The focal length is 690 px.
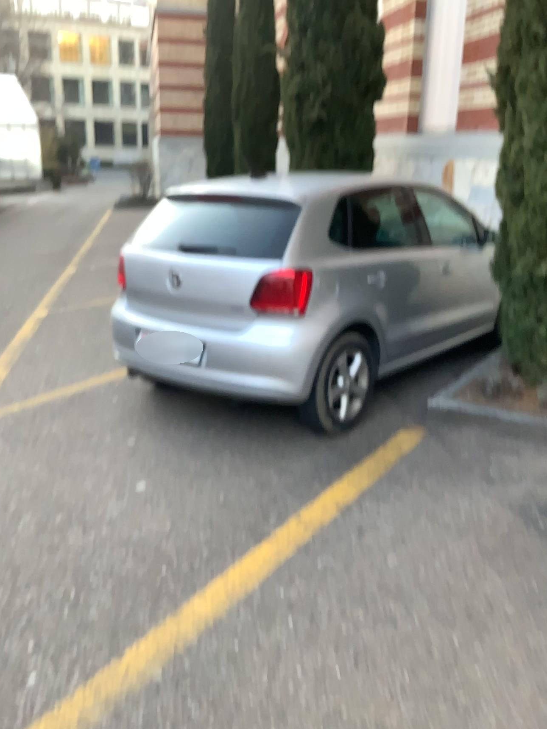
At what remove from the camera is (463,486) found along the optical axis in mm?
3309

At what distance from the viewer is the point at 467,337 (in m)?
4.83

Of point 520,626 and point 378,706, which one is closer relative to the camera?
point 378,706

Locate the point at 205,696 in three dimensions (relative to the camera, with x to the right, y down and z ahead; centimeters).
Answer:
(-20, 98, 202)

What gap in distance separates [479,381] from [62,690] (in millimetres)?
3148

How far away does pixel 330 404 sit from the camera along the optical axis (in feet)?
12.3

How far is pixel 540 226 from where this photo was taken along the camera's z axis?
3.77 metres

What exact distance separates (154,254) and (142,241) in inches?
6.3

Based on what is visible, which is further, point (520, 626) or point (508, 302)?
point (508, 302)

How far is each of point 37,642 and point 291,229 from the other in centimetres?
230

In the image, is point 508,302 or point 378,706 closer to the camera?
point 378,706

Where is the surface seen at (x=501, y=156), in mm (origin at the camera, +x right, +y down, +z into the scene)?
(1339, -1222, 3993)

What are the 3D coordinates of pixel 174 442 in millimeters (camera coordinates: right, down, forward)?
(-552, 433, 3826)

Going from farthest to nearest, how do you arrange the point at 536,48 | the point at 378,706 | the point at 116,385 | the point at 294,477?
the point at 116,385 → the point at 536,48 → the point at 294,477 → the point at 378,706

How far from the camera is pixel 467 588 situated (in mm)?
2508

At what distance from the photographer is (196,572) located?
264 centimetres

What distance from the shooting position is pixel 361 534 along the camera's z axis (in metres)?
2.87

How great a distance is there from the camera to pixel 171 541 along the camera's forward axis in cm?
285

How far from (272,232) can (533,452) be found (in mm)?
1830

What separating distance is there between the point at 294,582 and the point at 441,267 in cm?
271

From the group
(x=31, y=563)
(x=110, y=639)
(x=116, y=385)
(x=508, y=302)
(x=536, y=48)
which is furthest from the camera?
(x=116, y=385)

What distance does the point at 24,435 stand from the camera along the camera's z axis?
3.92 m

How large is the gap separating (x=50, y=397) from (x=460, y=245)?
3023 mm
